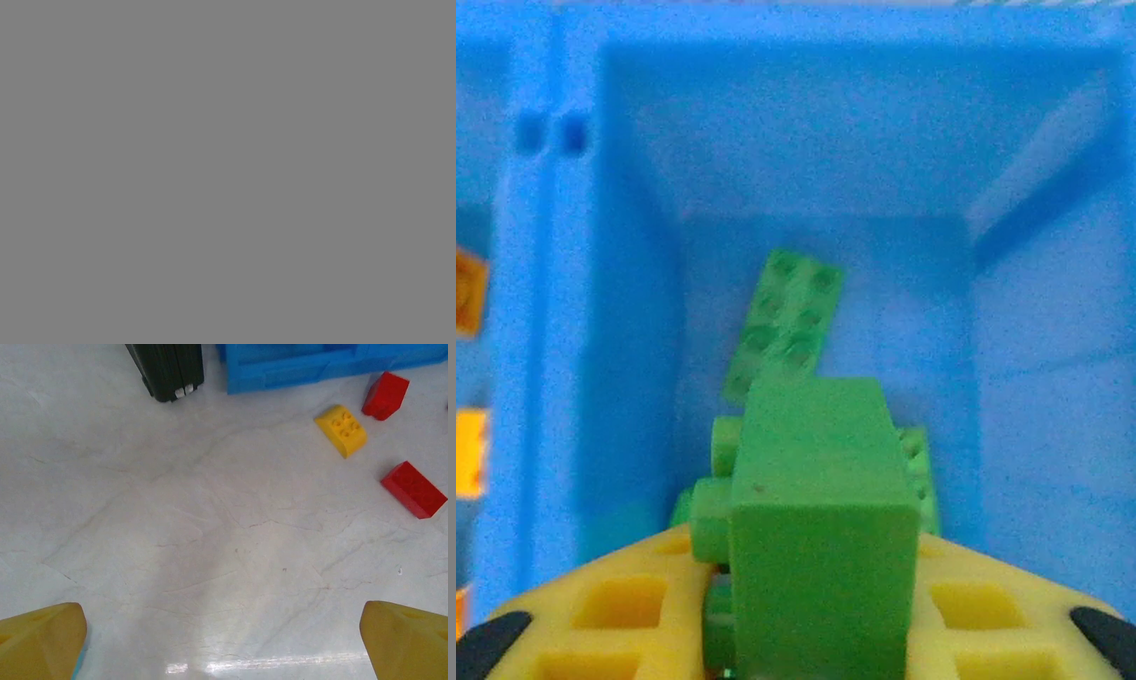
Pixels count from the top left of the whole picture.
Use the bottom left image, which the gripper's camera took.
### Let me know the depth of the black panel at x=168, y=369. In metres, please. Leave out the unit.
0.276

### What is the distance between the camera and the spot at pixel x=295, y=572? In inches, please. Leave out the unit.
12.6

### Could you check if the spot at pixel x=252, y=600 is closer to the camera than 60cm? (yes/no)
yes

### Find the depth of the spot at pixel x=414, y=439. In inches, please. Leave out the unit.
13.5

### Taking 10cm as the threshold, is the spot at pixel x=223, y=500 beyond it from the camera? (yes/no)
yes

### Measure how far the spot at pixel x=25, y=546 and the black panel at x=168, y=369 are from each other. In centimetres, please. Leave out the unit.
26.3

